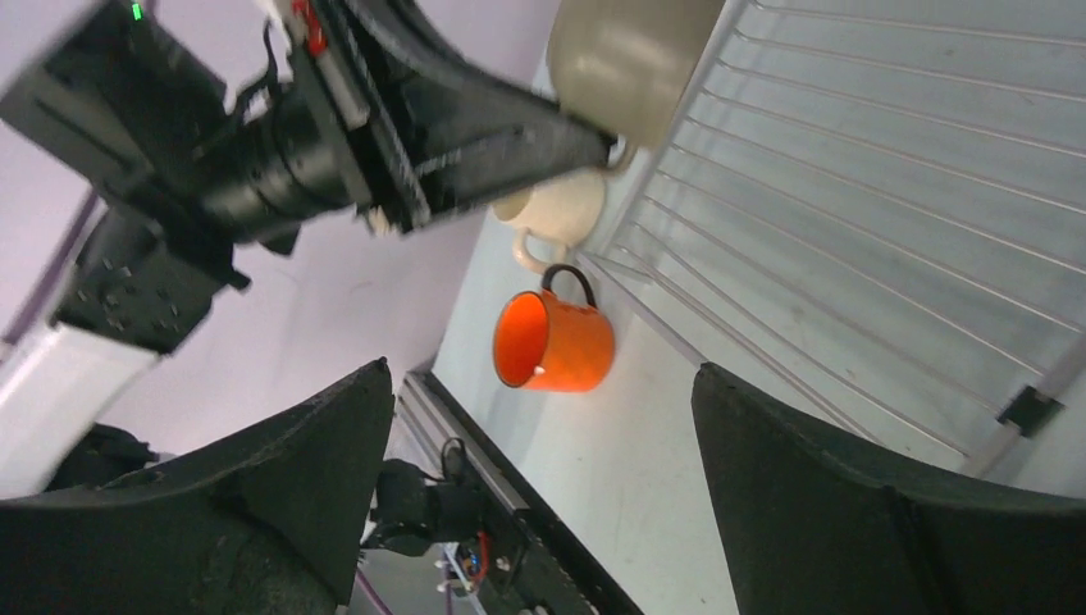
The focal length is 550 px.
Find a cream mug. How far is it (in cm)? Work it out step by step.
Location: (552, 212)
Opposite edges: (515, 239), (605, 197)
Span in pixels = sqrt((605 - 515)^2 + (239 - 197)^2) = 99 px
True span: about 10.6 cm
Distance from the camera = focal length * true span / span in pixels = 550 * 10.6 / 99 = 58.9 cm
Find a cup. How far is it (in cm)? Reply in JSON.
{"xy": [552, 333], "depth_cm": 48.2}
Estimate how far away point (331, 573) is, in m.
0.106
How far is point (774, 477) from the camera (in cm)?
9.6
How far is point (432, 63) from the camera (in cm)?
22.1
